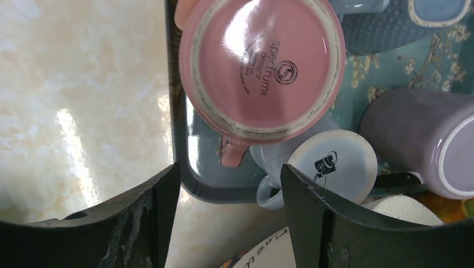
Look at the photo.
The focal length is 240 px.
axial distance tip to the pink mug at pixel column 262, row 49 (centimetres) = 3.0
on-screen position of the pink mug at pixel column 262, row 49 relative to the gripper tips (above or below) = above
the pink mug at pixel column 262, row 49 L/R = right
